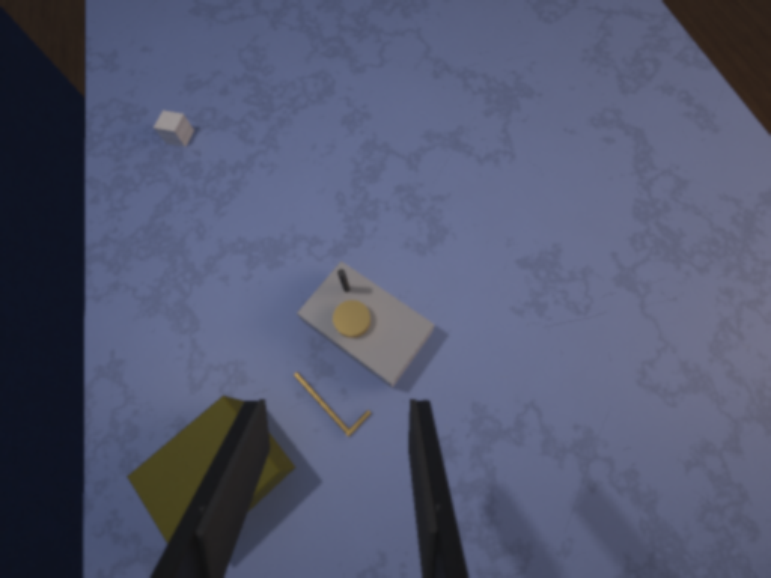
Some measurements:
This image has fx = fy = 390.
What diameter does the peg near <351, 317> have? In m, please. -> 0.024
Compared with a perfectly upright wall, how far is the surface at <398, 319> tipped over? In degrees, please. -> 90
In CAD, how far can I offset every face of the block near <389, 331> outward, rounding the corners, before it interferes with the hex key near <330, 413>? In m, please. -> 0.020
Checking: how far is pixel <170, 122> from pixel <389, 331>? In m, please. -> 0.253
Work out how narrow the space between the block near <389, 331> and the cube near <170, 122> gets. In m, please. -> 0.184
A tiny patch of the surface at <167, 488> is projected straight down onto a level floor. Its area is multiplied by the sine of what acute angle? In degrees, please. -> 90
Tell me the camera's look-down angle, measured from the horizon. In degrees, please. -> 69
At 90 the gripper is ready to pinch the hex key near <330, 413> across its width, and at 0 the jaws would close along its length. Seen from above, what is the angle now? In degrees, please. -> 45
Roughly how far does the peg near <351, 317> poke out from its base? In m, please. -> 0.007
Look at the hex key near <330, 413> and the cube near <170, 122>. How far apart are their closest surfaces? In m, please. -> 0.222
